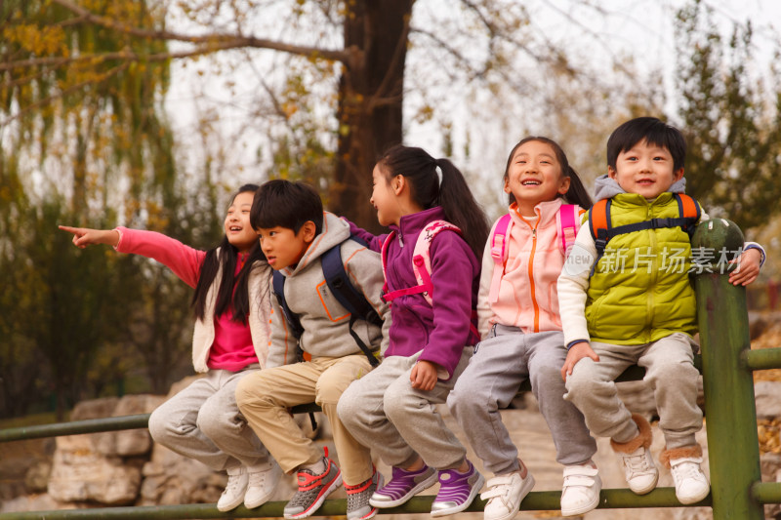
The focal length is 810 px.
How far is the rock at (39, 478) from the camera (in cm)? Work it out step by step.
Opposite edges: (40, 460), (40, 492)
Real size: about 31.6 cm
Size in the image = 492 - 460 = 32 px
Distance = focal length * real size / size in the image = 810 * 31.6 / 32 = 799.9 cm
